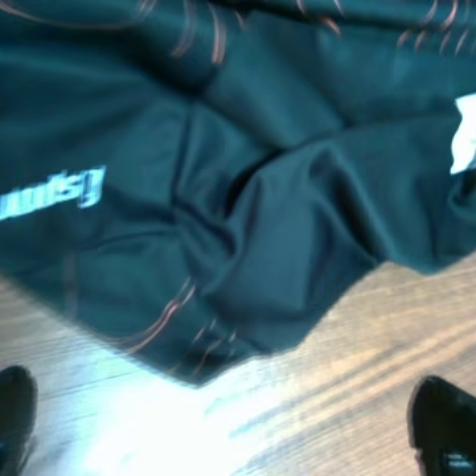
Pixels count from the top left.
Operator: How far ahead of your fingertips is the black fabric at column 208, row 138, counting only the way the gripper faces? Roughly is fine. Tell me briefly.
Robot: It's 11 cm.
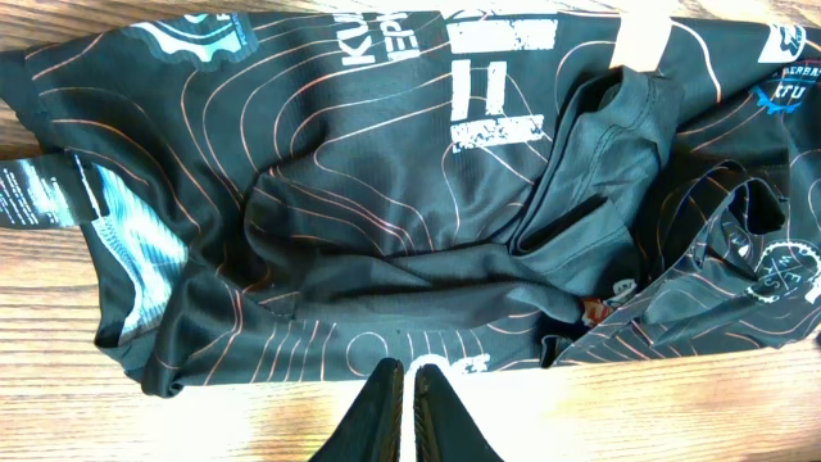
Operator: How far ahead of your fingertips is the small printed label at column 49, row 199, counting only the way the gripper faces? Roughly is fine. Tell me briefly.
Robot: It's 8 cm.
